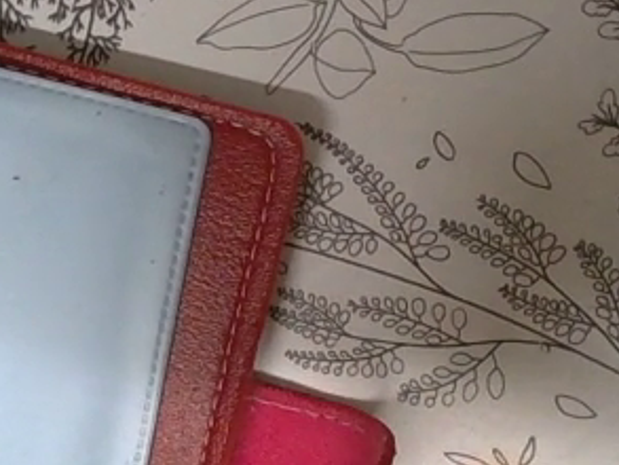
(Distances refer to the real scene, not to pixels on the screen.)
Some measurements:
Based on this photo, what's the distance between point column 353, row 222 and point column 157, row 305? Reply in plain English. Just about 3 centimetres.
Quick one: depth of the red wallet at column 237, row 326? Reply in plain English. Around 13 centimetres.
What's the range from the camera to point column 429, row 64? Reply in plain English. Approximately 12 centimetres.
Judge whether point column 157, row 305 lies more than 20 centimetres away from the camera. No
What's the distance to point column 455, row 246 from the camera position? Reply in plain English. That's 12 centimetres.
